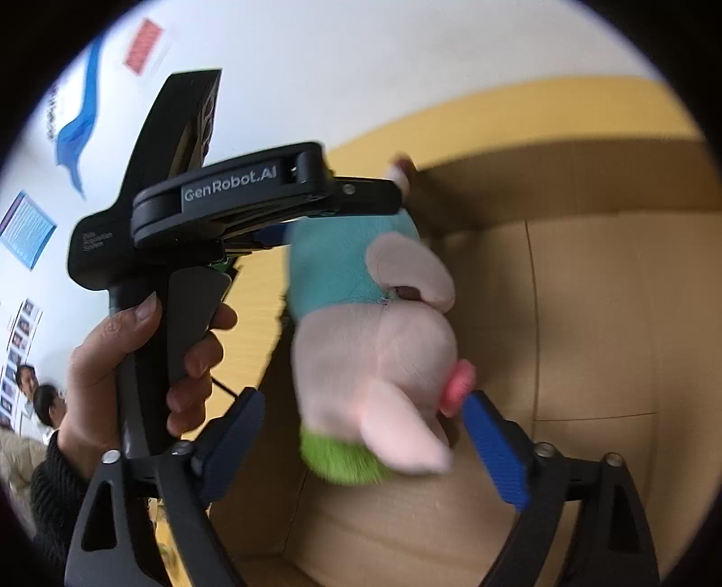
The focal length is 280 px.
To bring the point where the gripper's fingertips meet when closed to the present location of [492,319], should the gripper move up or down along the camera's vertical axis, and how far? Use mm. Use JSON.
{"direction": "up", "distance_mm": 32}

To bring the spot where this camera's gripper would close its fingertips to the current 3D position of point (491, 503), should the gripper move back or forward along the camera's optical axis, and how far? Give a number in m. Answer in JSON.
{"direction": "back", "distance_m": 0.025}

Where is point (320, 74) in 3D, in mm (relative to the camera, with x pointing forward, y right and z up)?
(531, -113, 633)

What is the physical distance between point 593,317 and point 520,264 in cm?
6.4

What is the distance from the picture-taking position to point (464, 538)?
0.327ft

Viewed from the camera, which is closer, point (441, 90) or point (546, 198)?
point (546, 198)

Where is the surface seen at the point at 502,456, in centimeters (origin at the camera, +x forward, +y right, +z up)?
(7.1, 4.4, -4.5)

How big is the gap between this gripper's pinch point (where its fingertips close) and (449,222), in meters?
0.156

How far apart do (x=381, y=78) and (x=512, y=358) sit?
727 mm

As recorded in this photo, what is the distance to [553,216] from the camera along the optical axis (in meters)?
0.164

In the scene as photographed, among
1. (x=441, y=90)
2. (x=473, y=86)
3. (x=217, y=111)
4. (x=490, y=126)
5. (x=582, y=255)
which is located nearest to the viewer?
(x=582, y=255)

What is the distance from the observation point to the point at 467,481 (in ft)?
0.390

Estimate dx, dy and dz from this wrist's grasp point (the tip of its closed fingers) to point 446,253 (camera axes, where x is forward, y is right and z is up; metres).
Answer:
(0.082, 0.066, 0.084)

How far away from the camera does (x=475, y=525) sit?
0.101 meters

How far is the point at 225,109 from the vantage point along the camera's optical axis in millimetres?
652

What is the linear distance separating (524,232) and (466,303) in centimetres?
7.4

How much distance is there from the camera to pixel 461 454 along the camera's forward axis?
0.423 ft

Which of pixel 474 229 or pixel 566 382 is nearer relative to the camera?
pixel 566 382

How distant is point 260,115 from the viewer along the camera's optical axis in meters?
0.675

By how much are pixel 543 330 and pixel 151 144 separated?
23.3 cm

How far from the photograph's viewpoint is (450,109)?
0.387 m

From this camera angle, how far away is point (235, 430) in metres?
0.079

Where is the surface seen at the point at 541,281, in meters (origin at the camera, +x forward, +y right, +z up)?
(0.151, 0.115, 0.020)

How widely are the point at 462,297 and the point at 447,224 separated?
0.071 m

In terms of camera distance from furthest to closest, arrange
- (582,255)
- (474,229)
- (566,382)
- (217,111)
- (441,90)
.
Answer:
(217,111) → (441,90) → (474,229) → (582,255) → (566,382)

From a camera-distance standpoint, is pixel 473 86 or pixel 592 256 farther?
pixel 473 86

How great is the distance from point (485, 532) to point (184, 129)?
251 millimetres
